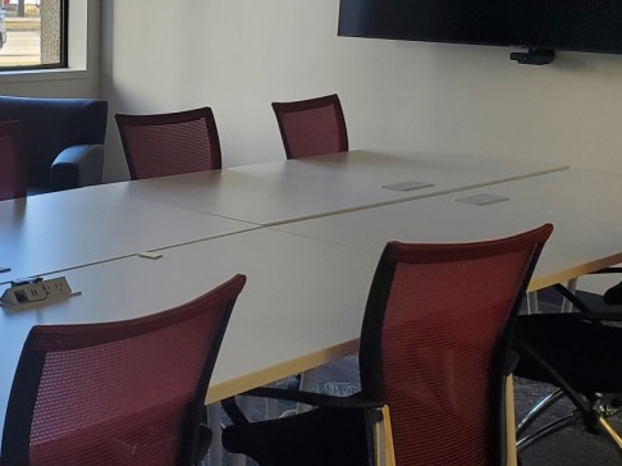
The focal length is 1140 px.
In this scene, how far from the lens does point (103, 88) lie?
7783 mm

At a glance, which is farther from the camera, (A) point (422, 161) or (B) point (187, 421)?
(A) point (422, 161)

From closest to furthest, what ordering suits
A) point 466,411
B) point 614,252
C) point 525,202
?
point 466,411, point 614,252, point 525,202

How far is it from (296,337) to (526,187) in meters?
2.17

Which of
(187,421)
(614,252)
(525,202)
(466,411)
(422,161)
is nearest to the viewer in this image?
(187,421)

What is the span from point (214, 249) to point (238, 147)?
3896 millimetres

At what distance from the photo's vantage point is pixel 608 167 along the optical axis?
5541 mm

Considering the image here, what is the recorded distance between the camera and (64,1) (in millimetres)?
7692

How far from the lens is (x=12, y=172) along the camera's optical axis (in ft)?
12.8

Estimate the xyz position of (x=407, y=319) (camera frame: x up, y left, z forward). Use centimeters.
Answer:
(-18, -20, 242)

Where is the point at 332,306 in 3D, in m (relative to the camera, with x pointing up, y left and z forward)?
(-0.17, -0.05, 2.69)

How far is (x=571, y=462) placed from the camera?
3995 millimetres

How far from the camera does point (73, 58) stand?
25.5 ft

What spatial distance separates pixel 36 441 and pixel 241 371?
0.54 meters

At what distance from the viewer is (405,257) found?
7.56 ft

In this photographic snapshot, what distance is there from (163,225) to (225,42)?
3.69 meters

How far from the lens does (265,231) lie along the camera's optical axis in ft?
11.3

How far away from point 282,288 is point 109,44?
5259 mm

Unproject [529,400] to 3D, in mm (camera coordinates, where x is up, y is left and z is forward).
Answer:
(-618, -811, 4473)

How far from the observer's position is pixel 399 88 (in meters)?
6.21

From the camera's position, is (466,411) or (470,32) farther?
(470,32)

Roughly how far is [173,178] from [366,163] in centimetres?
96

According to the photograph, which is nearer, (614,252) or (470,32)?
(614,252)
